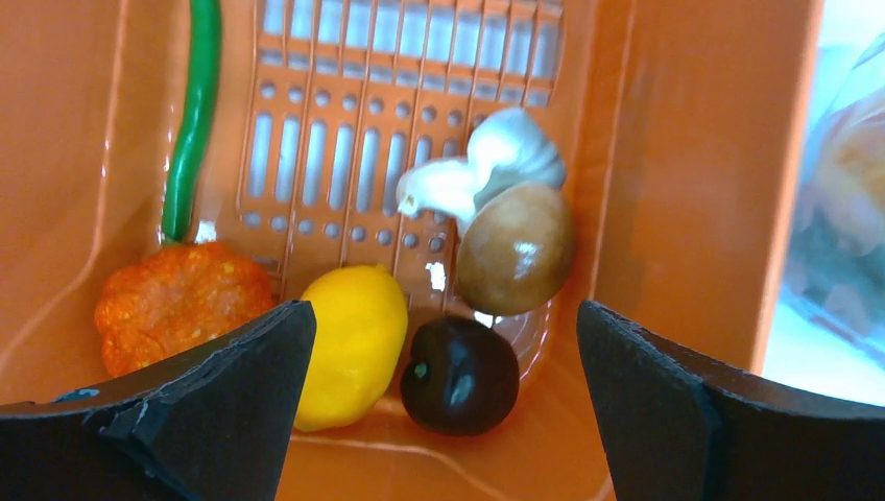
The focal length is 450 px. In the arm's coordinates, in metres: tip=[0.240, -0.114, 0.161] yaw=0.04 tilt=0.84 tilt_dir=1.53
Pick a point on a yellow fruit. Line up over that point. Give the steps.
Yellow fruit: pixel (355, 296)
Spot straight below the gripper: (424, 276)
Offset right in the picture ≈ -0.036 m
Offset up in the picture ≈ -0.006 m
Picture right, in the arm's axes = (cos(yaw), sin(yaw)) = (cos(0.04), sin(0.04)) = (0.999, 0.040)
Picture up, in the arm's axes = (-sin(yaw), cos(yaw)) = (-0.040, 0.999)
Move = offset right · picture right + offset up · picture up = -0.036 · (0.999, 0.040) + (-0.006) · (-0.040, 0.999) = (-0.036, -0.007) m
Target = tip + move = (0.240, -0.114) + (-0.036, -0.007) = (0.204, -0.121) m
Distance to move = √((-0.036)² + (-0.007)²) = 0.037 m
Lined up to begin with (within 0.02 m)? 0.037 ≥ 0.02, so no
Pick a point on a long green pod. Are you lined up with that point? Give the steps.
Long green pod: pixel (204, 63)
Spot straight below the gripper: (424, 276)
Offset right in the picture ≈ -0.129 m
Offset up in the picture ≈ 0.124 m
Picture right, in the arm's axes = (cos(yaw), sin(yaw)) = (cos(0.04), sin(0.04)) = (0.999, 0.040)
Picture up, in the arm's axes = (-sin(yaw), cos(yaw)) = (-0.040, 0.999)
Move = offset right · picture right + offset up · picture up = -0.129 · (0.999, 0.040) + 0.124 · (-0.040, 0.999) = (-0.134, 0.119) m
Target = tip + move = (0.240, -0.114) + (-0.134, 0.119) = (0.106, 0.005) m
Distance to move = √((-0.134)² + 0.119²) = 0.179 m
Lined up (within 0.02 m)? 0.179 ≥ 0.02, so no
